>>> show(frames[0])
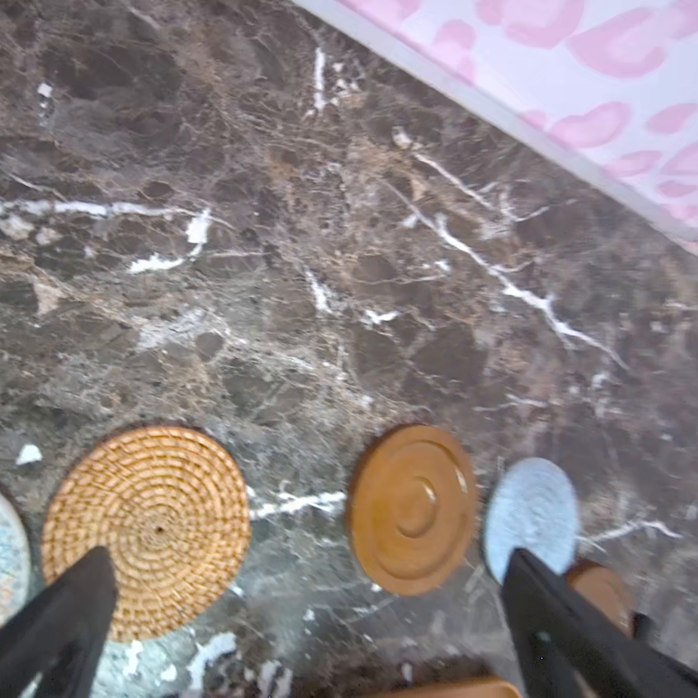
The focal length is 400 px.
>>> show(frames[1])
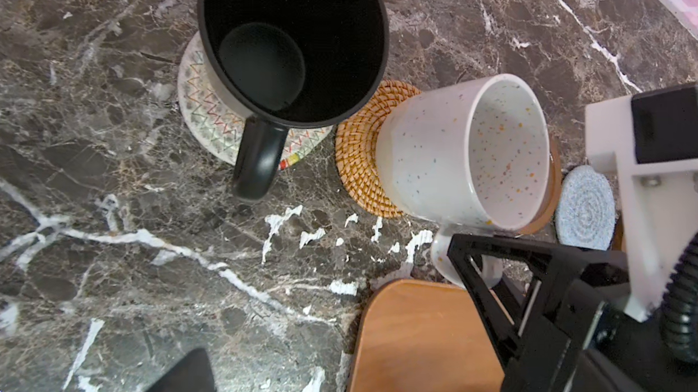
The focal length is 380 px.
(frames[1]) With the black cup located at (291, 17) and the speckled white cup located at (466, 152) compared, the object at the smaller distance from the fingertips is the speckled white cup.
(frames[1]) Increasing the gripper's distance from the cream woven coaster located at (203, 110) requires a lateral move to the right.
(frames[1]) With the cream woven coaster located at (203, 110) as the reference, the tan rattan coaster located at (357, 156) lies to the right in the picture.
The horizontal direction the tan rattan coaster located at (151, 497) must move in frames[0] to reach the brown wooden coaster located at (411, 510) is right.
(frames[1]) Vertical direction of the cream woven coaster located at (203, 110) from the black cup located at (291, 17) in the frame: down
